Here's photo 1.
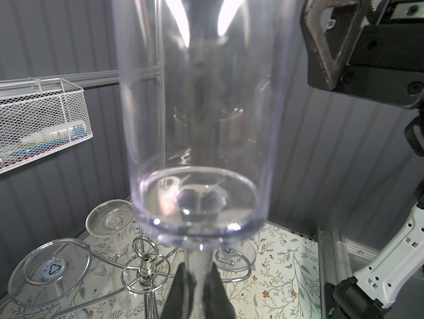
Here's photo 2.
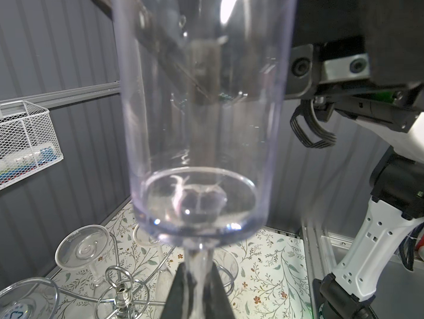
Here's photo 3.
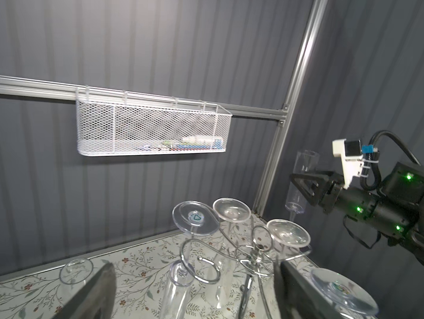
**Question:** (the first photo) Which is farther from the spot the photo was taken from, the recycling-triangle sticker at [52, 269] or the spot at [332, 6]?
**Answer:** recycling-triangle sticker at [52, 269]

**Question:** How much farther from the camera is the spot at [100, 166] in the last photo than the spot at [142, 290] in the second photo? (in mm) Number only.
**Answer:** 307

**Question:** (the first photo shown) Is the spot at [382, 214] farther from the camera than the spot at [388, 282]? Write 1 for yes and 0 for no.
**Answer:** 1

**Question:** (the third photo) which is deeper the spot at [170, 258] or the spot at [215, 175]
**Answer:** spot at [215, 175]

